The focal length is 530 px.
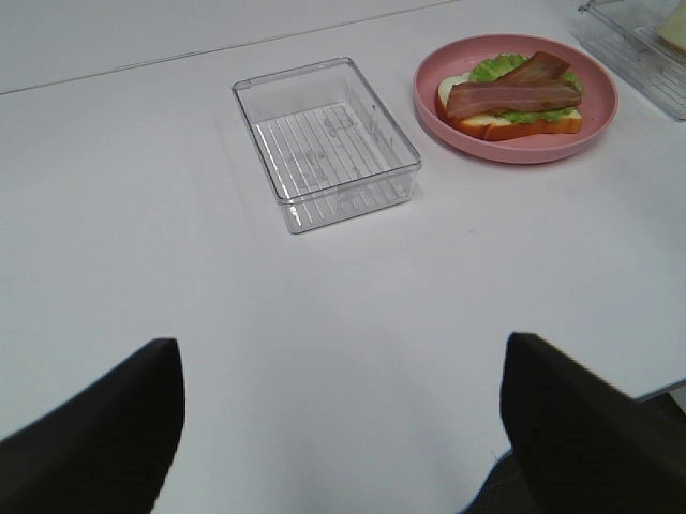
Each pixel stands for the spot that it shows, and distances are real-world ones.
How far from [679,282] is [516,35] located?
1.116 ft

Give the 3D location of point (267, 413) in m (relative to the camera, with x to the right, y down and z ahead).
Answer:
(-0.051, 0.125, 0.368)

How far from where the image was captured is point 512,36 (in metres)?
0.626

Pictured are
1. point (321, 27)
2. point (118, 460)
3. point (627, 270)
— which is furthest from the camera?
point (321, 27)

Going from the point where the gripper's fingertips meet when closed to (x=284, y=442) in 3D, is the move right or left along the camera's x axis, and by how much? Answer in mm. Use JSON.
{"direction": "left", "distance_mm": 38}

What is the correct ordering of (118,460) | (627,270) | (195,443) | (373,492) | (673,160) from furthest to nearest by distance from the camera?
(673,160) → (627,270) → (195,443) → (373,492) → (118,460)

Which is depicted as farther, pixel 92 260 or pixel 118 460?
pixel 92 260

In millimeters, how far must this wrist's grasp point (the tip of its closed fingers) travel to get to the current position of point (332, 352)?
282

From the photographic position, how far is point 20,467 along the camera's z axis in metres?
0.070

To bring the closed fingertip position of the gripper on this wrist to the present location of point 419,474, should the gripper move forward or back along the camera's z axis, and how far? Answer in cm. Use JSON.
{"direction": "forward", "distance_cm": 21.8}

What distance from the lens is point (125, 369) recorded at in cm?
9.9

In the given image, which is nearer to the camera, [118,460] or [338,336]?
[118,460]

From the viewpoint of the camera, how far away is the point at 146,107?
2.000 ft

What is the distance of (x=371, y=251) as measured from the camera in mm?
461

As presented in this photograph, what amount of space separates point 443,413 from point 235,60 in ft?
1.646

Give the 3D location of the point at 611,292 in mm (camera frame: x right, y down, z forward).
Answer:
(216, 47, 426)

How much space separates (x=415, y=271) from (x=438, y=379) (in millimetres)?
98

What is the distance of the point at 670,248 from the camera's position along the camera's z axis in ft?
1.488

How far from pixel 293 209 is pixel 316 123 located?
159 millimetres

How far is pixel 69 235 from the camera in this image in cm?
48.3

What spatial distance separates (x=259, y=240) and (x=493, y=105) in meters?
0.272

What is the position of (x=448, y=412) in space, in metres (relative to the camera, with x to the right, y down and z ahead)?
(0.074, 0.123, 0.365)

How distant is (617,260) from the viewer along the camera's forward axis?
447mm

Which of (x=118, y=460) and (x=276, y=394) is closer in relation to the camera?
(x=118, y=460)

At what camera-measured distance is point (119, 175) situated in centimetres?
53.4

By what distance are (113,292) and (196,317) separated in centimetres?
7.8

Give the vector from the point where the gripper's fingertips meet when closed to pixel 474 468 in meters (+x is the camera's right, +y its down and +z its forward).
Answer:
(0.085, 0.118, 0.220)
